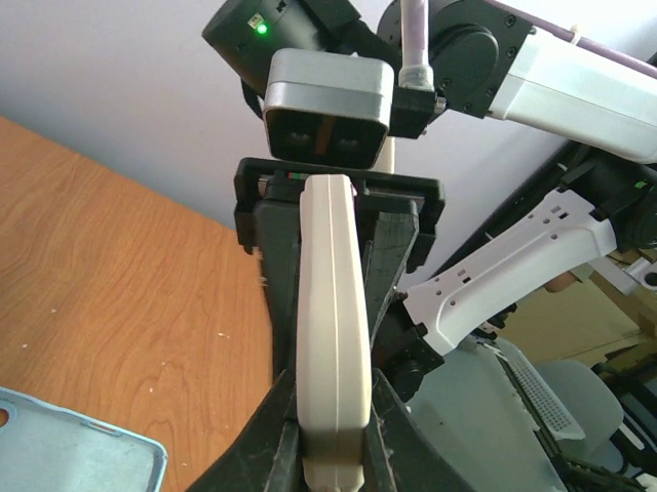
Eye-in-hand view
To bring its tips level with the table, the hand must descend 25.7 centimeters.
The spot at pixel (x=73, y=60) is 9.4 centimeters above the table.
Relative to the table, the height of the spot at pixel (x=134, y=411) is 0.0 centimeters.
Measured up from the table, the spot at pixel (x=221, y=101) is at 15.5 centimeters.
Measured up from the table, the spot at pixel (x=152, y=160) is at 2.1 centimeters.
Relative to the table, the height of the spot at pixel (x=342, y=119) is 29.9 centimeters.
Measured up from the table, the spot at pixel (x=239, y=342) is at 0.0 centimeters.
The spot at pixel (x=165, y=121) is 8.5 centimeters above the table.
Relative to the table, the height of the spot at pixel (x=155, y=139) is 5.2 centimeters.
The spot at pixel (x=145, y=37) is 17.2 centimeters above the table.
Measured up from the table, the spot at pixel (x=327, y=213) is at 29.2 centimeters.
